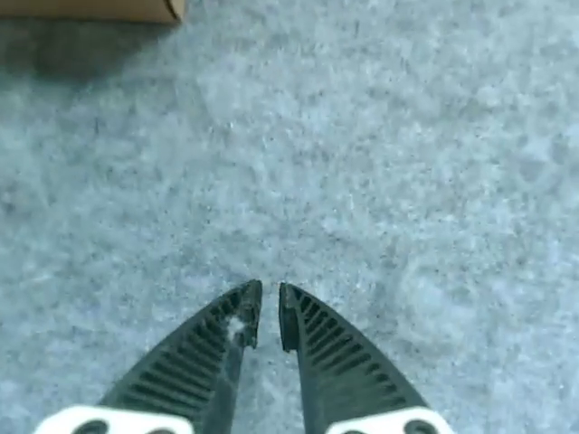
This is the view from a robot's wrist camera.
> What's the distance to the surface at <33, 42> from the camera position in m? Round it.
roughly 0.15 metres
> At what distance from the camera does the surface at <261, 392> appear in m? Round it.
roughly 0.13 metres
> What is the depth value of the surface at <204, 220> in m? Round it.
roughly 0.14 metres
